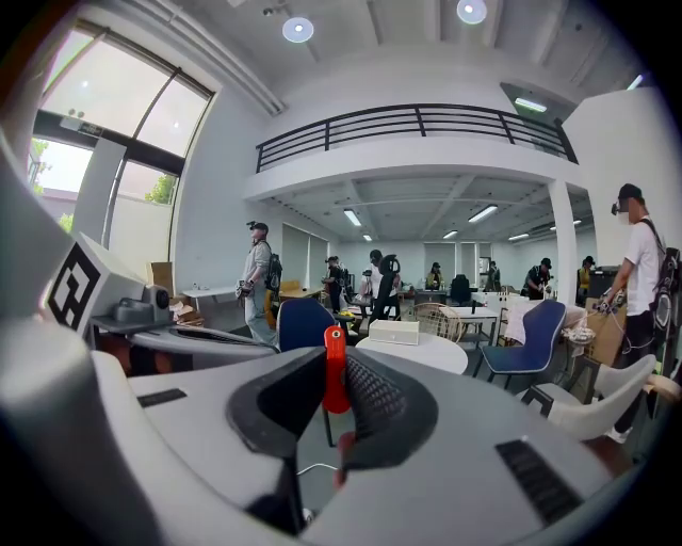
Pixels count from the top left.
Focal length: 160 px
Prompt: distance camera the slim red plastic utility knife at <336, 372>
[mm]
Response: 98mm

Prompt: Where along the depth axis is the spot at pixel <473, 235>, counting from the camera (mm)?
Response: 4605mm

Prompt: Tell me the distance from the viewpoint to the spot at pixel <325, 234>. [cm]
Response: 618.8cm

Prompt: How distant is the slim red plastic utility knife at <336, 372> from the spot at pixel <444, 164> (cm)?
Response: 244.2cm

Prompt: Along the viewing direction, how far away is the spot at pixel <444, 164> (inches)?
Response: 62.9in

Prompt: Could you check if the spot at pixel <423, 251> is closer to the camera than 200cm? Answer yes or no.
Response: no

